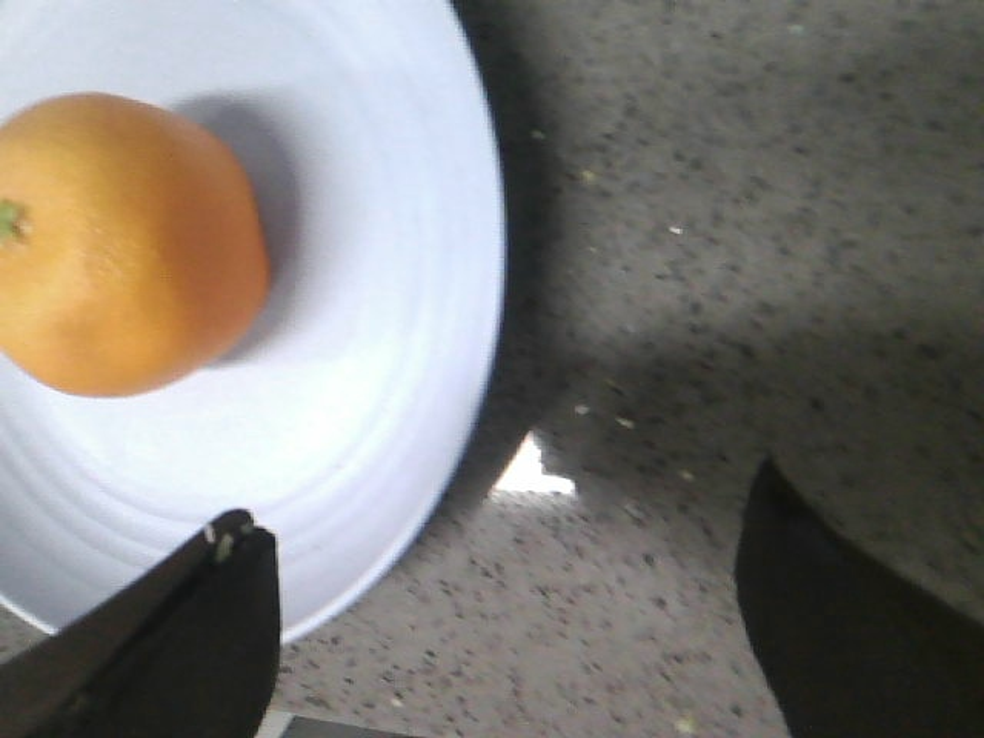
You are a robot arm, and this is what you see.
If the robot picked up the orange located at (134,272), it would carry it to the plate located at (329,426) by moving it to the right in the frame.
The orange located at (134,272) is the target; the vertical direction the plate located at (329,426) needs to travel in the image is up.
